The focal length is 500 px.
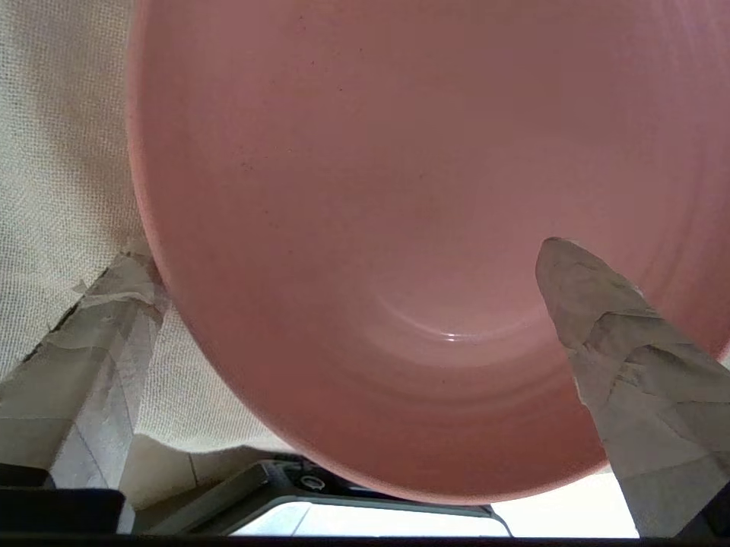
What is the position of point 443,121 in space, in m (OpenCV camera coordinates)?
(0.023, -0.046, 0.152)

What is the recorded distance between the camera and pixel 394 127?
14.9 centimetres

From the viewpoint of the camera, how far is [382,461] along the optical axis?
0.129 m

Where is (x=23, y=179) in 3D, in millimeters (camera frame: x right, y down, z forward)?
(-79, -22, 108)

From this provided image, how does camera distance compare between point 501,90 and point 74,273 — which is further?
point 501,90

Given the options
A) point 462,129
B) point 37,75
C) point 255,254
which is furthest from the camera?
point 462,129

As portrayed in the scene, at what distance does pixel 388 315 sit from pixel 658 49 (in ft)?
0.401

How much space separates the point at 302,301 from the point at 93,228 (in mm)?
58

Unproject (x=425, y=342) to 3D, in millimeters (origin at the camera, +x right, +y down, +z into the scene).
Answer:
(19, 22, 159)

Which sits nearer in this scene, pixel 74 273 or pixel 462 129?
pixel 74 273

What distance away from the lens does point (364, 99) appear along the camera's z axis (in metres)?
0.145

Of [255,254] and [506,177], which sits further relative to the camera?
[506,177]

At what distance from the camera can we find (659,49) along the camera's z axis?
168 millimetres

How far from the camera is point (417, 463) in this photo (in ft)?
0.440

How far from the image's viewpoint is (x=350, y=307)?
0.149 m

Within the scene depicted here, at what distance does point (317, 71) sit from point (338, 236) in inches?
1.85

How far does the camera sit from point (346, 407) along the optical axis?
135mm

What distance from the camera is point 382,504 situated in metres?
0.432

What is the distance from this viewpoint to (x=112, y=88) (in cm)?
11.0

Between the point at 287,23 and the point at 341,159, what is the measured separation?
39mm

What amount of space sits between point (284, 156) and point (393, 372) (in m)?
0.071

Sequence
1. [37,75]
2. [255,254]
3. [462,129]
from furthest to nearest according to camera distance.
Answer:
[462,129] → [255,254] → [37,75]

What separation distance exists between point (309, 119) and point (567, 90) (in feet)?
0.276
